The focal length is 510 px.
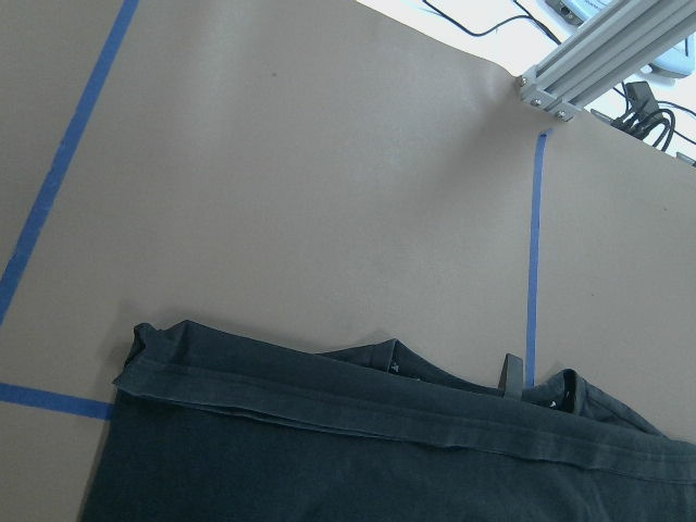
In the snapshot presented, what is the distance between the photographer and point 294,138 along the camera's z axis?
1.361 ft

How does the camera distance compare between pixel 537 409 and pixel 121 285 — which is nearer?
pixel 121 285

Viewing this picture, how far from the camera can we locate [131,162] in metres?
0.359

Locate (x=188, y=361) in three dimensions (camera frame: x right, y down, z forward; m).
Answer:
(-0.104, 0.063, 0.329)

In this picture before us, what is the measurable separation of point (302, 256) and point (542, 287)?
231 mm

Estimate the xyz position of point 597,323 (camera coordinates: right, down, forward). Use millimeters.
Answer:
(238, 57, 483)

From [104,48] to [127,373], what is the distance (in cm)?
24.0

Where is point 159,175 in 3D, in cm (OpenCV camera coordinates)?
(-13.6, -6.4, 36.4)

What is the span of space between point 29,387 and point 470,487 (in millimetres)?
314

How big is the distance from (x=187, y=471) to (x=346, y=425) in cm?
11.0

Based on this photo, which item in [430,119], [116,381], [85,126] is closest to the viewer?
[116,381]

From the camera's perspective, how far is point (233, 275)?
1.197ft

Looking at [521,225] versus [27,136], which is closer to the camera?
[27,136]

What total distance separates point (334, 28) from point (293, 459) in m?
0.368

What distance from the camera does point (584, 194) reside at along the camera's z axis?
52.7 centimetres

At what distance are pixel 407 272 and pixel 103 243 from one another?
22.8 cm

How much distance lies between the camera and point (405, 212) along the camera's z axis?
43.5cm

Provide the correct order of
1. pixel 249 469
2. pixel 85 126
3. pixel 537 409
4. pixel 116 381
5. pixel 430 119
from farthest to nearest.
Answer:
pixel 430 119 > pixel 537 409 > pixel 85 126 > pixel 249 469 > pixel 116 381

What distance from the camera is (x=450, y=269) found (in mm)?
436

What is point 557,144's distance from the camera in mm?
532

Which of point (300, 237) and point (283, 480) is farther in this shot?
point (300, 237)

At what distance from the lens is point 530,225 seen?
1.590ft

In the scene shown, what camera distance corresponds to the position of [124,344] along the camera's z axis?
32.7cm
